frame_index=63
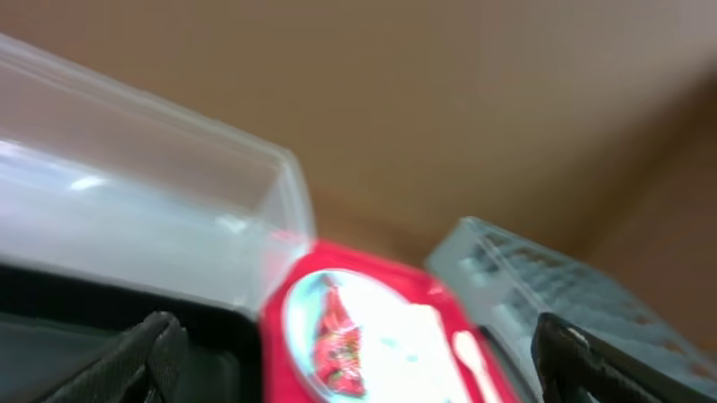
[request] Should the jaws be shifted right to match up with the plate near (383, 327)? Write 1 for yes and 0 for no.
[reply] 1
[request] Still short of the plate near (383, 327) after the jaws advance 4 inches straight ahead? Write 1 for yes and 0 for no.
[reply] 1
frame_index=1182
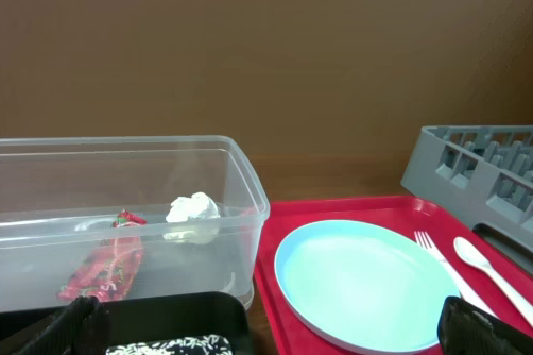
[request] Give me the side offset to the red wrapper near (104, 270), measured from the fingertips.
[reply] Left 4.9 inches.
